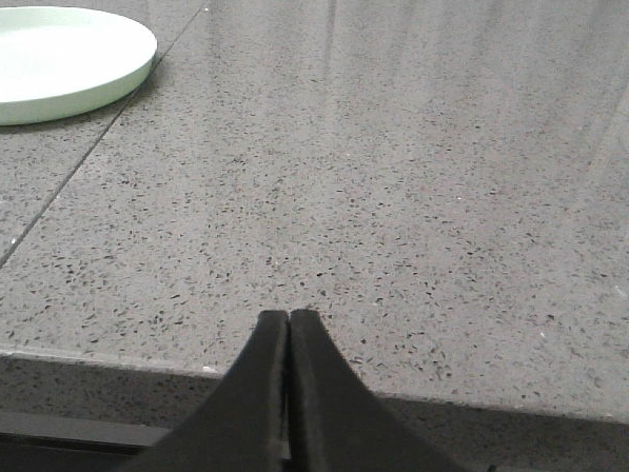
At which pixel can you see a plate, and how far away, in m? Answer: (39, 62), 0.395 metres
